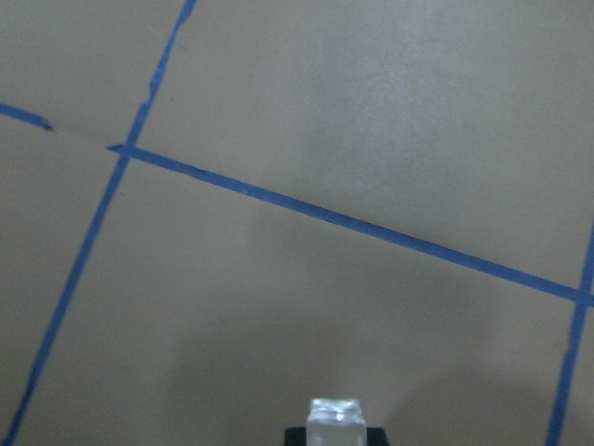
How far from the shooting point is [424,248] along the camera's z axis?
1.169 feet

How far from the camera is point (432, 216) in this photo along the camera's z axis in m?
0.361

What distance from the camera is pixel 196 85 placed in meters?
0.388

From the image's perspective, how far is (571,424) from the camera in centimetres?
32.9

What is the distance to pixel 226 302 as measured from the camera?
0.354 meters

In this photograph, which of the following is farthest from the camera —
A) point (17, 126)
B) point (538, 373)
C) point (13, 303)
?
point (17, 126)

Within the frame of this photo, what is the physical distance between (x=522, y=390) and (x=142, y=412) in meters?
0.301

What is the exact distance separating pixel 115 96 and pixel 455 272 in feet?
1.100

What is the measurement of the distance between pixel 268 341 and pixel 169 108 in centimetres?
22.2

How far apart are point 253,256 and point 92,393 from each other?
0.555 feet

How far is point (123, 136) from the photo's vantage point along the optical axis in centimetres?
38.2

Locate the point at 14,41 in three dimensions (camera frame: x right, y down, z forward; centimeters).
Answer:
(-26.8, -17.0, 40.4)

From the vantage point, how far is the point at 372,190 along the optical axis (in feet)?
1.201

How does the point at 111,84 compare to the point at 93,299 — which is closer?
the point at 93,299

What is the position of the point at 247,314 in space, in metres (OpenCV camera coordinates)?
(-0.042, 0.076, 0.352)

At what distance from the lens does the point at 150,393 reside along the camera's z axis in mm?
344

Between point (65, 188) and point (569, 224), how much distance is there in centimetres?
43.1

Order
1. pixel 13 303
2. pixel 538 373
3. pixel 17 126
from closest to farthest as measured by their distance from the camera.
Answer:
pixel 538 373, pixel 13 303, pixel 17 126

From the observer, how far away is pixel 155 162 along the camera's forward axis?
37.7cm

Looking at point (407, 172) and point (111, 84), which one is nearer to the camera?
point (407, 172)

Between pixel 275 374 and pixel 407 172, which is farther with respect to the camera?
pixel 407 172

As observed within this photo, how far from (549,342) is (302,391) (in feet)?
0.659

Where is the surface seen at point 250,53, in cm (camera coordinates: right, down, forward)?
(-4.4, -15.3, 39.2)
